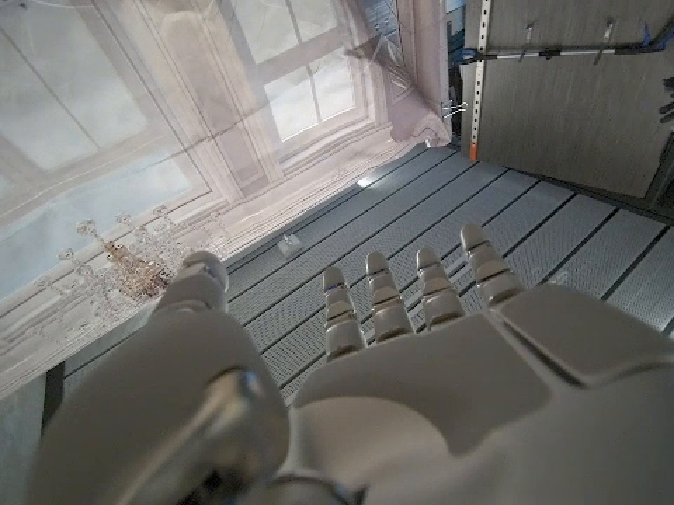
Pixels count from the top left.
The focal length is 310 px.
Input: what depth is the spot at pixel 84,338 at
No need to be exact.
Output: 643 mm.
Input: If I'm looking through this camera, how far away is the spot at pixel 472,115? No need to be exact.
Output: 1782 mm.
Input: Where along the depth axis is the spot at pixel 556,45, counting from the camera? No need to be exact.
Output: 1321 mm.
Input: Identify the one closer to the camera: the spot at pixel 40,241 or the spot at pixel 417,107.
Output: The spot at pixel 40,241.
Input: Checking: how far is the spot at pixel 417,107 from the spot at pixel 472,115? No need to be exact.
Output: 1240 mm.
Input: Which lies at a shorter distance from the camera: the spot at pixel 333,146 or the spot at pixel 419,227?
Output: The spot at pixel 333,146.
